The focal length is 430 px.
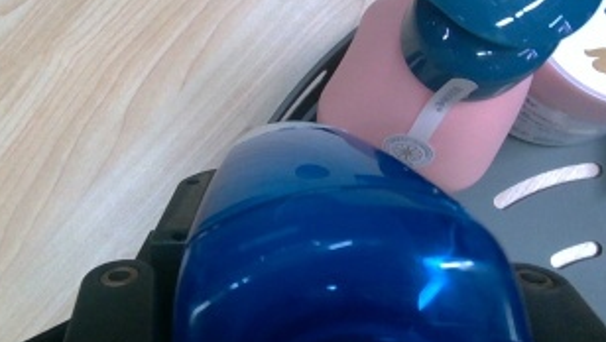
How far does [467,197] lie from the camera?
0.775 ft

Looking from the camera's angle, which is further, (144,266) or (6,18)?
(6,18)

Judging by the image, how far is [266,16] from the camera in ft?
0.832

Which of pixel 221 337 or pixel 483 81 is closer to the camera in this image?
pixel 221 337

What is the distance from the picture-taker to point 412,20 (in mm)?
120

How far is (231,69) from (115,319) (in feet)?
0.667

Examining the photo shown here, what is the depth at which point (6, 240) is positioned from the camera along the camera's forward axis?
0.776ft

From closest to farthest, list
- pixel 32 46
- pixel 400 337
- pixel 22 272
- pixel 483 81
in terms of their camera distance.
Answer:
1. pixel 400 337
2. pixel 483 81
3. pixel 22 272
4. pixel 32 46

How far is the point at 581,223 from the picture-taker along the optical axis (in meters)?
0.234

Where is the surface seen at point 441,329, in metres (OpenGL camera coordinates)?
(0.020, -0.023, -0.063)

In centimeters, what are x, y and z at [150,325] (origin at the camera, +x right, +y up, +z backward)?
(-2.4, -2.4, -6.3)

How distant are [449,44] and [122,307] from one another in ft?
0.312

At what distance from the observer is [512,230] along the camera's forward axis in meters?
0.234

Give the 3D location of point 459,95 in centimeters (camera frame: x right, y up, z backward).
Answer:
(4.3, 2.1, -12.4)

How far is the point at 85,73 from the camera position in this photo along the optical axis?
0.823 feet

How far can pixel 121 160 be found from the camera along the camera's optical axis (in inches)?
9.56

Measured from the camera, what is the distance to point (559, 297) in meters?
0.077

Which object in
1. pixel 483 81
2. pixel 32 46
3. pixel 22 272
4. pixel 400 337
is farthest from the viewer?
pixel 32 46

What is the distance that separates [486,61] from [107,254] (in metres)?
0.215

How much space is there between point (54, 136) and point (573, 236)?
0.295 metres

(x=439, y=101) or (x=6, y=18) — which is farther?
(x=6, y=18)

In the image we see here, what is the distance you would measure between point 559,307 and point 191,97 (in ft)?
0.704
